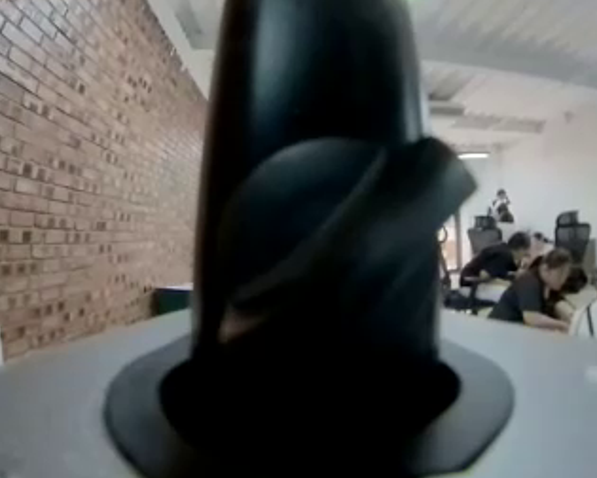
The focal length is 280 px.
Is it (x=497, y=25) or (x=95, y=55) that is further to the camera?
(x=497, y=25)

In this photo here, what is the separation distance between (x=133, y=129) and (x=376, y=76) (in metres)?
1.617

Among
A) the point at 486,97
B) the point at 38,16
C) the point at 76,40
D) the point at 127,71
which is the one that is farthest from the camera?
the point at 486,97

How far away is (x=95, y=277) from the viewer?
1.166m

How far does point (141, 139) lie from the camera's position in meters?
1.399

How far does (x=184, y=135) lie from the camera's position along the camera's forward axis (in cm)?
203.8

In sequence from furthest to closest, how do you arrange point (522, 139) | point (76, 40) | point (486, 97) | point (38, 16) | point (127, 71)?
point (522, 139), point (486, 97), point (127, 71), point (76, 40), point (38, 16)

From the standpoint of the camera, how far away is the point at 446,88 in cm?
264.8

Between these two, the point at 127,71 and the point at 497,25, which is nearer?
the point at 127,71

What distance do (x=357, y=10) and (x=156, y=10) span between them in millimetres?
1855

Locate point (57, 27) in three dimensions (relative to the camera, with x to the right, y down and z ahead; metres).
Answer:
(-0.862, -0.681, 0.626)

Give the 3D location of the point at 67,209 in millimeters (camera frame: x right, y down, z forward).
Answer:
(-885, -64, 923)

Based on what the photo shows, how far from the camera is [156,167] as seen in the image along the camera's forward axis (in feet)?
5.404

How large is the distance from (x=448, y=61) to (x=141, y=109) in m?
2.404

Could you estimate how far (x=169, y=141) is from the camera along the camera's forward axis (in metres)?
1.775

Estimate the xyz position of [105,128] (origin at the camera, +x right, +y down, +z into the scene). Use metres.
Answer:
(-0.882, -0.457, 1.067)

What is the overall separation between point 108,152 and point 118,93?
29.4 centimetres

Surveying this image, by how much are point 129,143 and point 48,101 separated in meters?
0.593

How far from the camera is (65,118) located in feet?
2.660

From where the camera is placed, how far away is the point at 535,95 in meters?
2.605

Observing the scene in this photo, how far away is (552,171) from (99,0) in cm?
506.2

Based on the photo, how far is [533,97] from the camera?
8.767 feet
